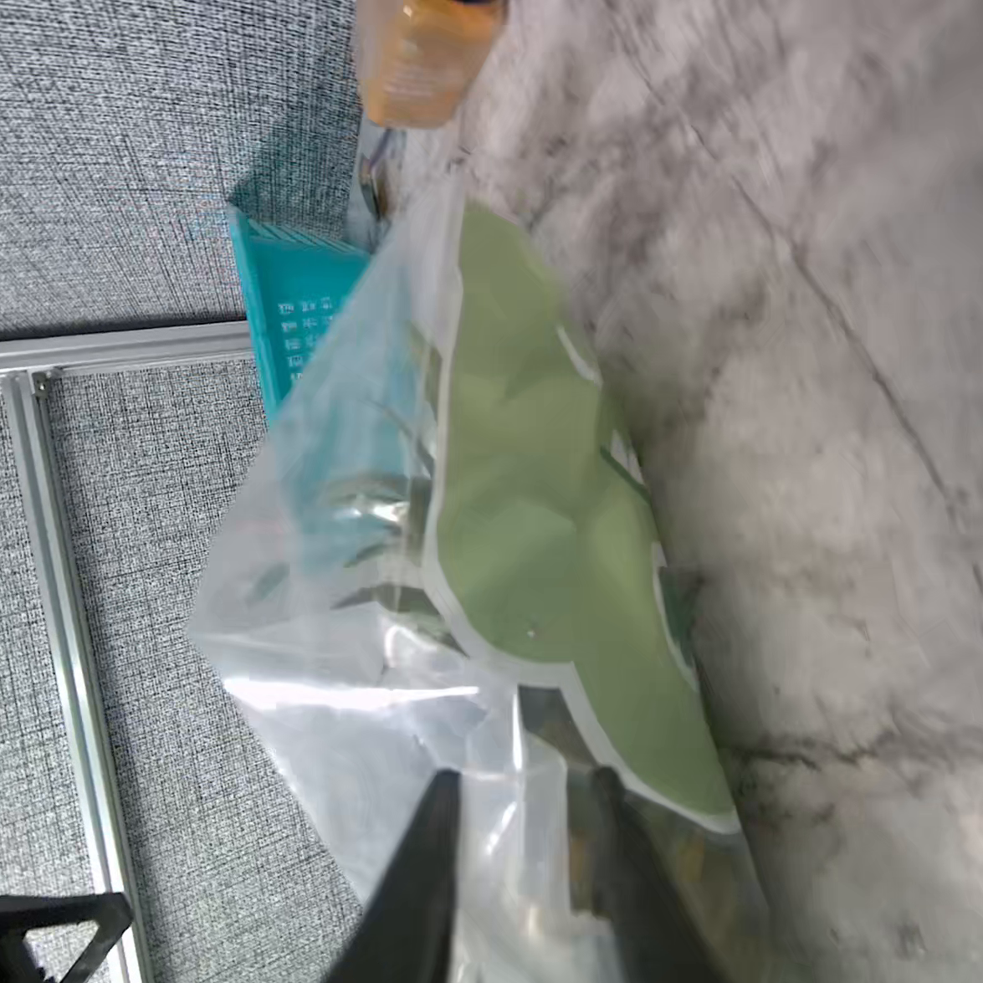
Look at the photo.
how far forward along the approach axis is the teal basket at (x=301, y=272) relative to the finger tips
12.5 inches
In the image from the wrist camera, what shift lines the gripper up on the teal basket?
left 5.8 inches, then up 1.6 inches
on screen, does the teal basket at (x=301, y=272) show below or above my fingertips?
above
